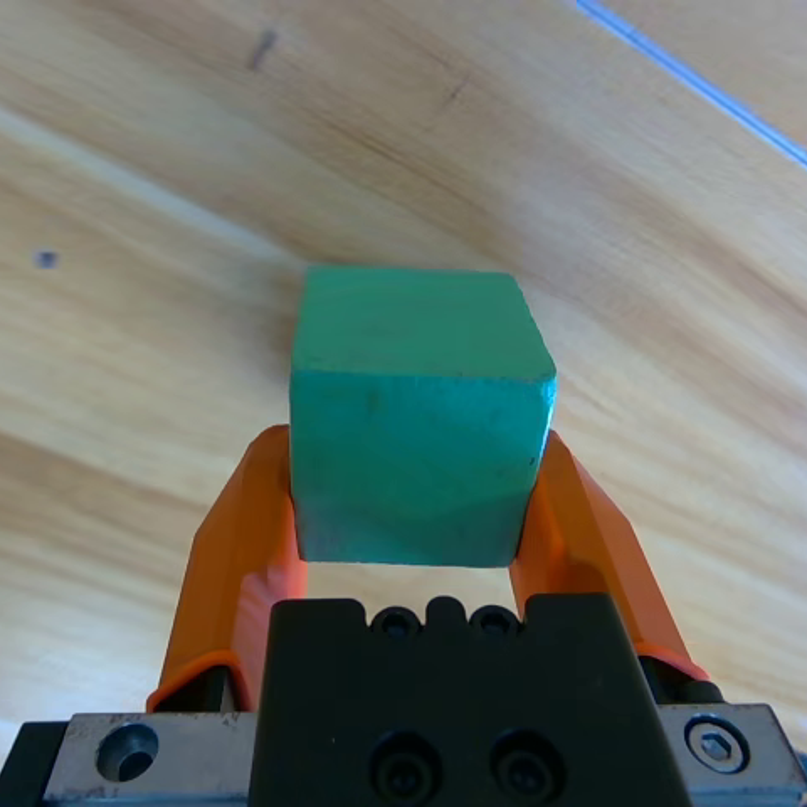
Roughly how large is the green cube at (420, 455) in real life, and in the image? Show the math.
Physical size ≈ 5.3 cm
Opposite edges: (417, 564), (427, 272)
Size in the image = √((427 - 417)² + (564 - 272)²) = 292 px
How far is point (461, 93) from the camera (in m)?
0.121
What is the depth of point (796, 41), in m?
0.116
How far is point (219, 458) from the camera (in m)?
0.172
